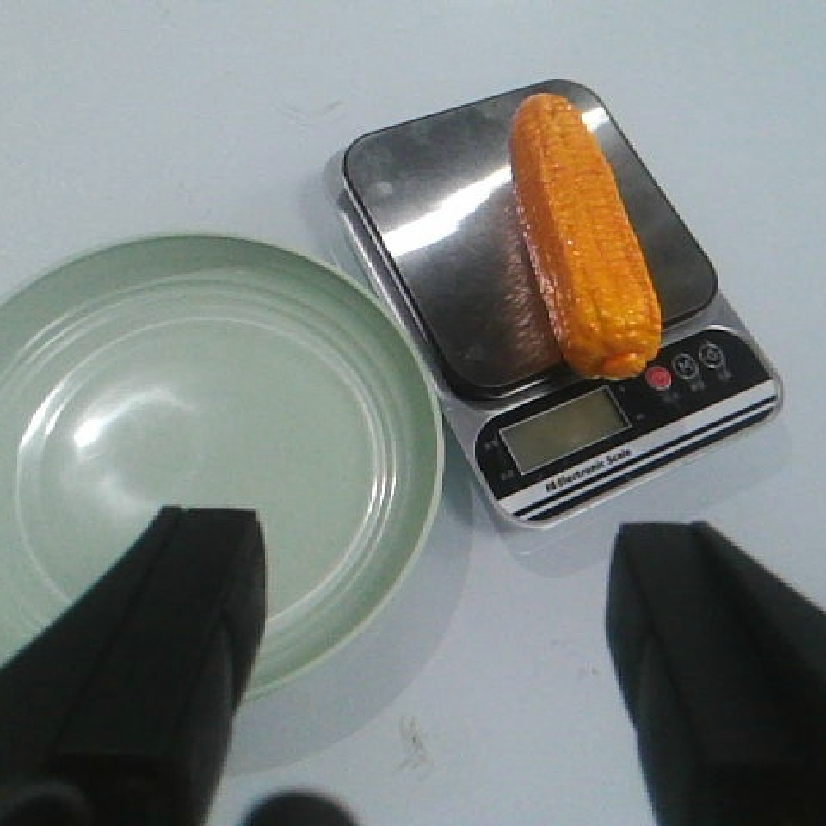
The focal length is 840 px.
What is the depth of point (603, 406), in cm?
36.1
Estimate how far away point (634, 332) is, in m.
0.319
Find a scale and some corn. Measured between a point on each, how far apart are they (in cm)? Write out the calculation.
Scale: pixel (556, 439), depth: about 35.1 cm
Corn: pixel (579, 233), depth: about 33.3 cm
Offset in the image plane: about 8.3 cm
Depth offset = 35.1 - 33.3 = 1.8 cm
Total distance = sqrt(offset in the image plane^2 + depth offset^2) = sqrt(8.3^2 + 1.8^2) = 8.5 cm
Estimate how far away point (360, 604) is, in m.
0.313
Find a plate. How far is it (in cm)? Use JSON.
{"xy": [197, 370], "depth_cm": 36.0}
